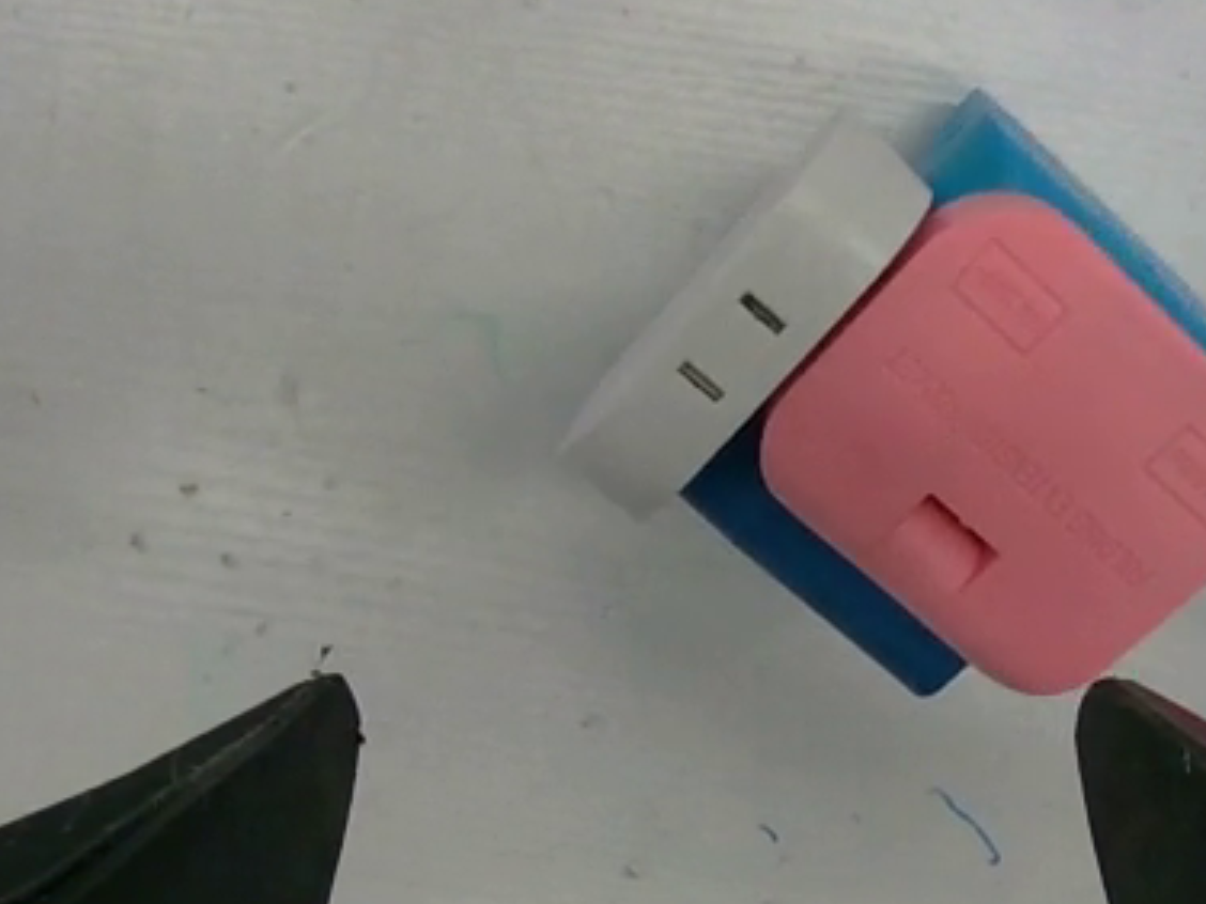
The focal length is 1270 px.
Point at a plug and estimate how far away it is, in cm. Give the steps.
Position in the image: (752, 328)
Edge pixels: (598, 482), (897, 151)
Apparent size = √((897 - 598)² + (482 - 151)²) = 446 px
Actual size ≈ 6.1 cm
Depth = focal length · actual size / apparent size = 1270 · 6.1 / 446 = 17.4 cm
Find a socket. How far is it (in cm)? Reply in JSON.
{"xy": [1024, 447], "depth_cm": 17.6}
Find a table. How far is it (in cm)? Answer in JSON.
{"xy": [161, 94], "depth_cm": 23.3}
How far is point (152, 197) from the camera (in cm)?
23.8
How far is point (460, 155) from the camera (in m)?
0.24
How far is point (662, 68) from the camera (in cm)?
23.8
